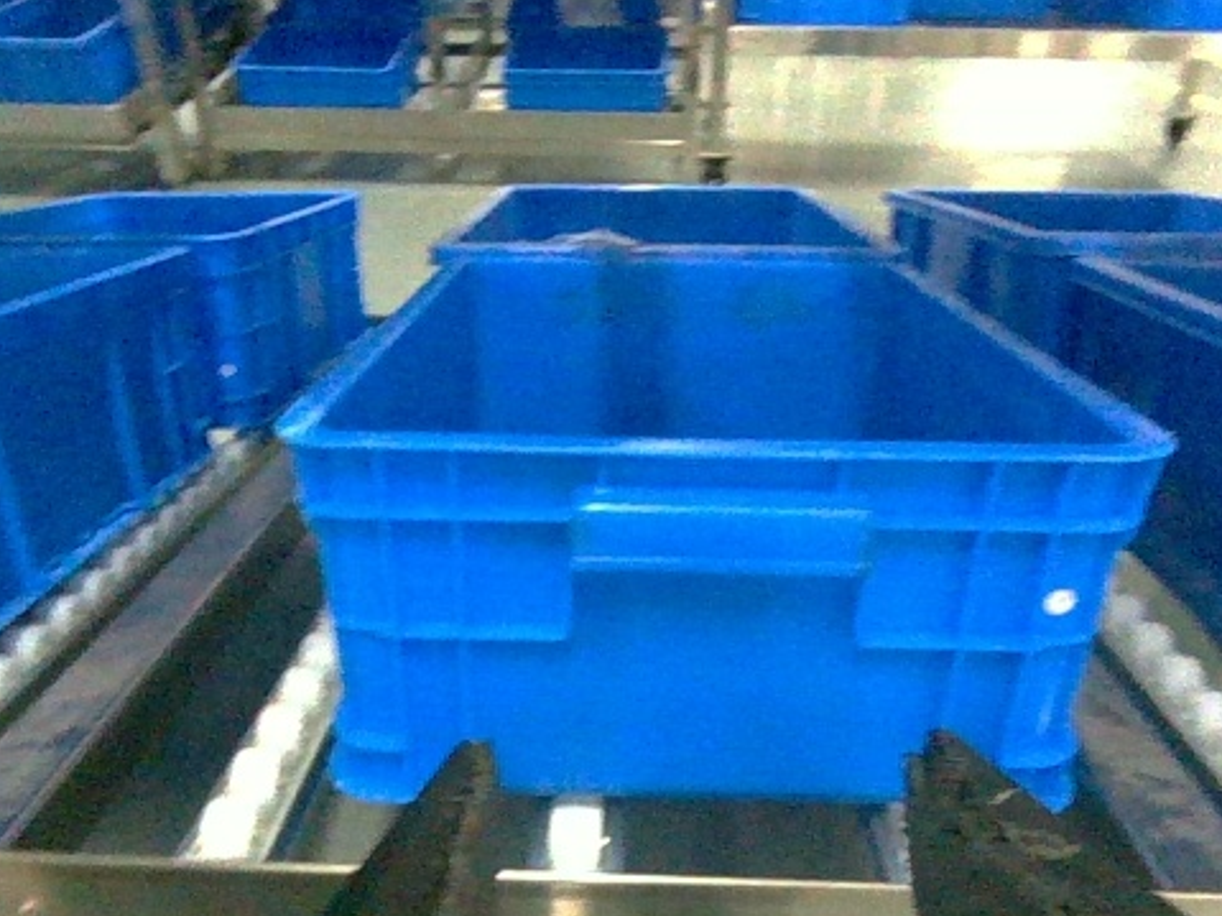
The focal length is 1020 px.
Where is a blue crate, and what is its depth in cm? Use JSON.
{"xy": [677, 521], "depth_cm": 35.2}
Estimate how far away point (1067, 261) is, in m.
0.734
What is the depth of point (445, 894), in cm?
7.9
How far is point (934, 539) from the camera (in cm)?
36.3
